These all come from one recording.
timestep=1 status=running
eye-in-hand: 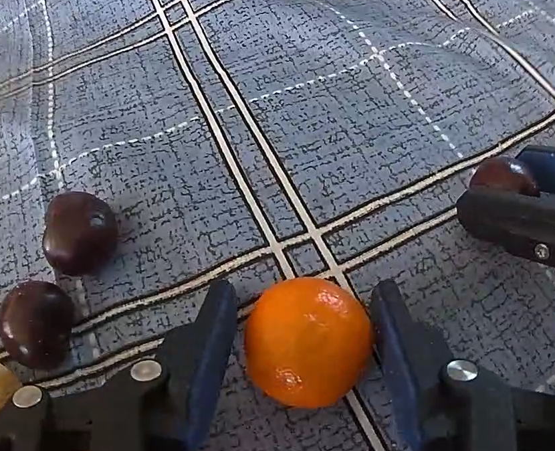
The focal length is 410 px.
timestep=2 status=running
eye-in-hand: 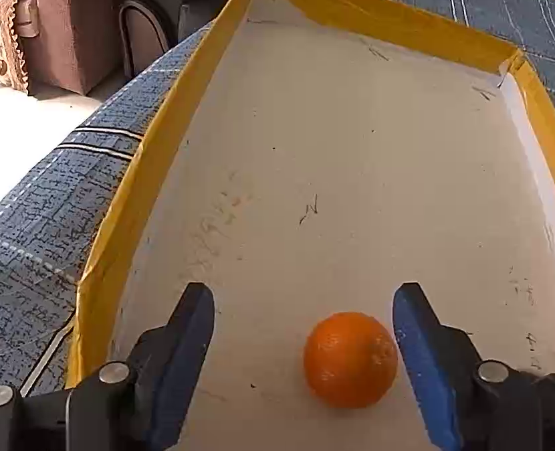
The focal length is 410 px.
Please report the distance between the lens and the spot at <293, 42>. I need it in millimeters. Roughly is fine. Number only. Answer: 277
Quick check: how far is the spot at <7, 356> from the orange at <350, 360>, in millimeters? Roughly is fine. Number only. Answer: 134
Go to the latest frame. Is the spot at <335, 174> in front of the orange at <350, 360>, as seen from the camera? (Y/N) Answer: N
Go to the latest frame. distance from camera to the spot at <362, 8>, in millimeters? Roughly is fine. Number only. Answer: 277
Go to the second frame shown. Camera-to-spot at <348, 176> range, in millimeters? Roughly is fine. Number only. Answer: 217
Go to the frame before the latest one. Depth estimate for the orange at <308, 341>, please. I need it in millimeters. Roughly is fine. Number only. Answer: 101
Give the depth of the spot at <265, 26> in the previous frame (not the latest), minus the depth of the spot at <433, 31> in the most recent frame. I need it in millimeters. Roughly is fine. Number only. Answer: -85
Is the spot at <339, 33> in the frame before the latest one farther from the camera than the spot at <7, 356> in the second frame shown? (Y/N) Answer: Y
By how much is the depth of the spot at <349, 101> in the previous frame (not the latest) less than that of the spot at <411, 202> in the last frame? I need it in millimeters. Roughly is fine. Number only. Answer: 41
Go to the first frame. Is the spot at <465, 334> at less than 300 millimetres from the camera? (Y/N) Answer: Y
